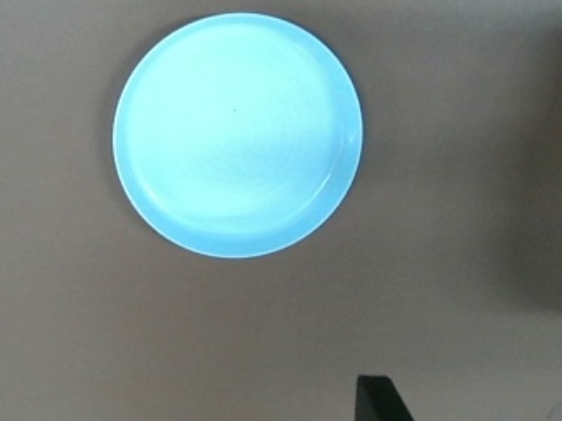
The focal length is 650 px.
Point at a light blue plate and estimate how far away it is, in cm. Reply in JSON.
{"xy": [238, 128], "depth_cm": 49.5}
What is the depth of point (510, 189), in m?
0.526
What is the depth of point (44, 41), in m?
0.471
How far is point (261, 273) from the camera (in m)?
0.531
